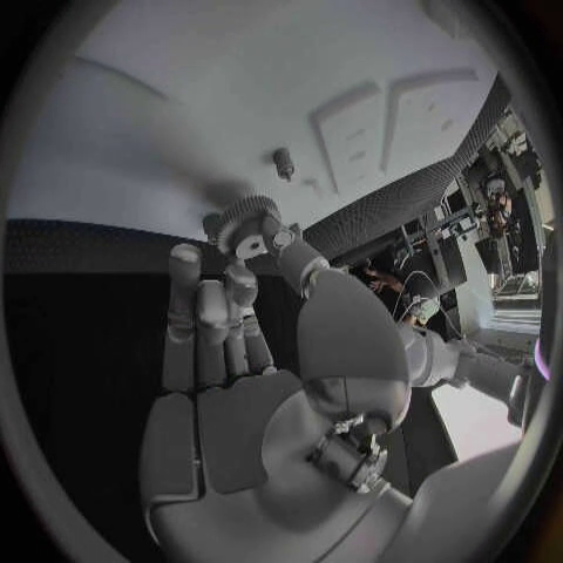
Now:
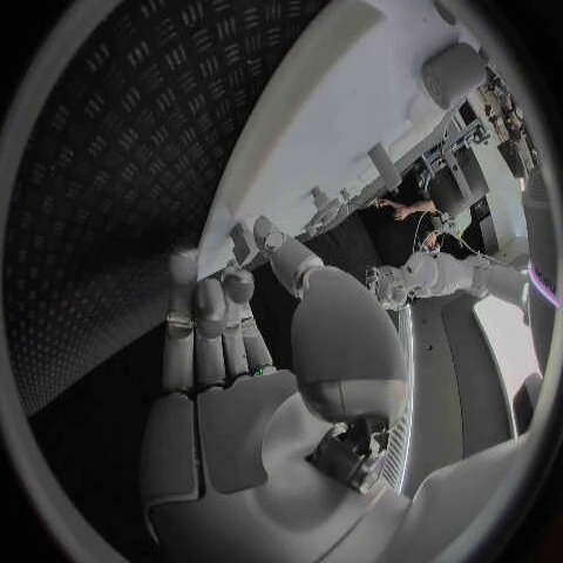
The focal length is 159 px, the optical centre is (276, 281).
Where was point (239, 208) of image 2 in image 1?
moved
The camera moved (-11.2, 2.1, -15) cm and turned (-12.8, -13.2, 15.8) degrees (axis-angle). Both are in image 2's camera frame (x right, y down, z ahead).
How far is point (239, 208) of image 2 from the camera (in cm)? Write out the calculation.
In image 1: it moved, so can't triangulate
Depth by eye ~ 8.3 cm
